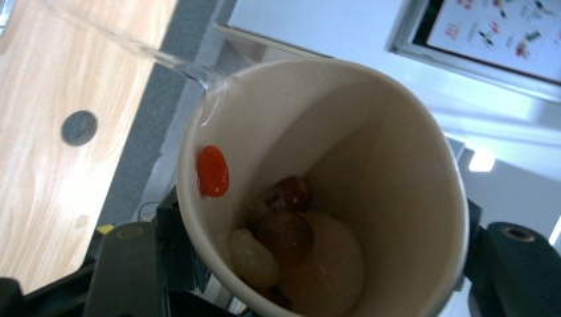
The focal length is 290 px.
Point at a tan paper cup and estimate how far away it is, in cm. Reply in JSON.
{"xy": [314, 118], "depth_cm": 11.8}
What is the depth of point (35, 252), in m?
0.384
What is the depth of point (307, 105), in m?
0.113
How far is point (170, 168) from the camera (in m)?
1.658
